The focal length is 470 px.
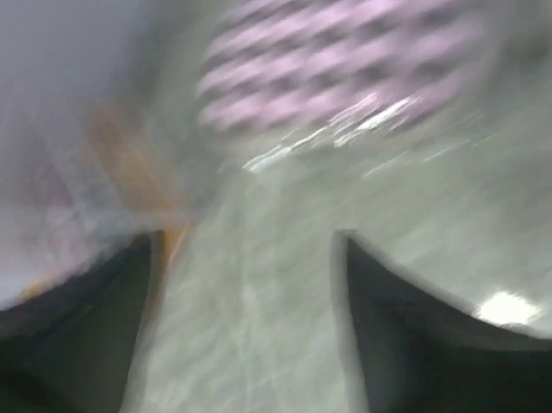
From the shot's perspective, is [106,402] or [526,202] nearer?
[106,402]

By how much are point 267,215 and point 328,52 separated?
0.432 ft

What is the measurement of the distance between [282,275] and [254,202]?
0.05m

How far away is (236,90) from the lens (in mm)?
244

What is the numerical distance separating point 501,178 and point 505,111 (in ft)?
0.10

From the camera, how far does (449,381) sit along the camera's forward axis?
5.4 cm

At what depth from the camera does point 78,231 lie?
34.1cm

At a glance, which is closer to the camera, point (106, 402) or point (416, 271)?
point (106, 402)

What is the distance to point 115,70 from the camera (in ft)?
1.46

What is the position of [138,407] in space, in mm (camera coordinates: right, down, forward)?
(-123, 179, 416)

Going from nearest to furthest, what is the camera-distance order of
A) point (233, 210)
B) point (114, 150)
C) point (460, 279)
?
point (460, 279) → point (233, 210) → point (114, 150)

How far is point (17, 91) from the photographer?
41.2cm

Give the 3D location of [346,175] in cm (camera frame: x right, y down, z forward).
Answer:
(4.0, -1.8, 26.9)

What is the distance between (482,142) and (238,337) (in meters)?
0.20

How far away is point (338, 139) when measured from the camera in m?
0.22

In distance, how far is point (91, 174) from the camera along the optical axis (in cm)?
38.4

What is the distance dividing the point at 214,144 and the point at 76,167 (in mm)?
128

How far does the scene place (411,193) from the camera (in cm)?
24.2

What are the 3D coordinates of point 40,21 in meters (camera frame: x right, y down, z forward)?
(-0.201, -0.158, 0.384)

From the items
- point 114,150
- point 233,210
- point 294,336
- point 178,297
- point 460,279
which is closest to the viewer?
point 460,279

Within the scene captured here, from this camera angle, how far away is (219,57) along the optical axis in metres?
0.25

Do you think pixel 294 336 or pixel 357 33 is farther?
pixel 294 336

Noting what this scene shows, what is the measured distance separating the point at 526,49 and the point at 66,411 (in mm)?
220
